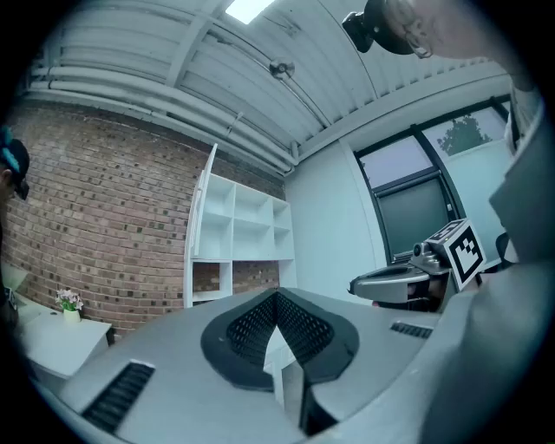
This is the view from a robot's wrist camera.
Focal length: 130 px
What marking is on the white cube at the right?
It has a black and white square fiducial-style pattern.
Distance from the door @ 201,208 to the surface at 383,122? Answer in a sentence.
The real-world distance between the surface at 383,122 and the door @ 201,208 is approximately 2.04 metres.
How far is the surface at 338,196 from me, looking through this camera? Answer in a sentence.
The surface at 338,196 lies at roughly 1.43 metres from the camera.
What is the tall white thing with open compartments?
A shelving unit
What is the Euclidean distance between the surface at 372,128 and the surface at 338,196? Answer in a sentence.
The surface at 372,128 and the surface at 338,196 are 0.99 metres apart.
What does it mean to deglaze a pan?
Loosening browned bits with liquid
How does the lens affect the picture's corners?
They are dark, with fisheye distortion
